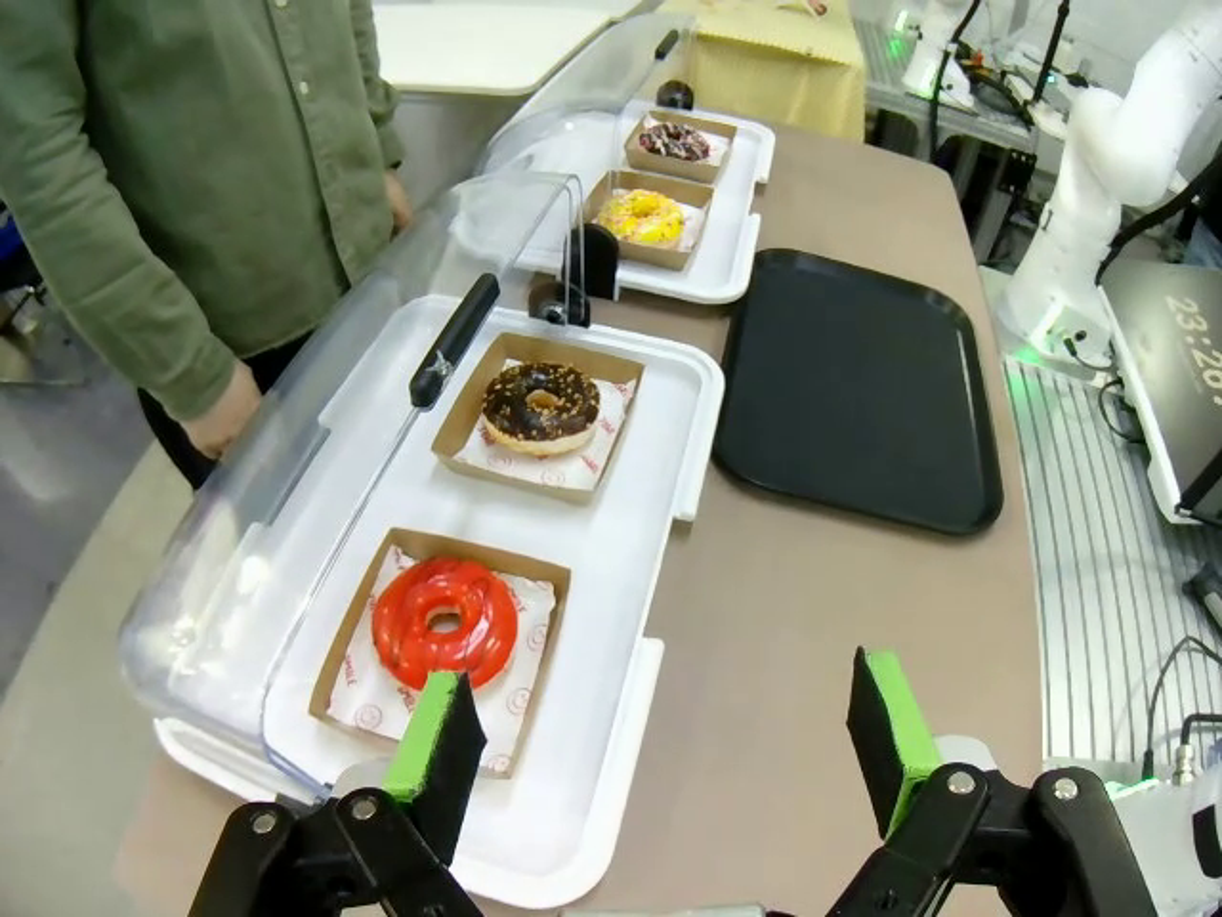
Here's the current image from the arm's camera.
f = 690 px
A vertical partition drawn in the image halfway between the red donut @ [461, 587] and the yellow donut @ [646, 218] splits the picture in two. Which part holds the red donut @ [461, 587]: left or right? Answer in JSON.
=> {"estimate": "left"}
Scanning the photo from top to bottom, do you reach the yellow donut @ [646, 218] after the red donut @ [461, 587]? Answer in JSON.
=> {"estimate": "no"}
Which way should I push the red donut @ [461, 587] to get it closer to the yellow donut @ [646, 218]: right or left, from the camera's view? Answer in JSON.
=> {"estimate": "right"}
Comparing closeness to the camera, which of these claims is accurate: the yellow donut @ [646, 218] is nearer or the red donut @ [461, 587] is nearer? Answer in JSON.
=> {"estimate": "the red donut is nearer"}
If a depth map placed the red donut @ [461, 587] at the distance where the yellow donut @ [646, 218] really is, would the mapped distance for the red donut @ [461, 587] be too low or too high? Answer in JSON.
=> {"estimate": "too high"}
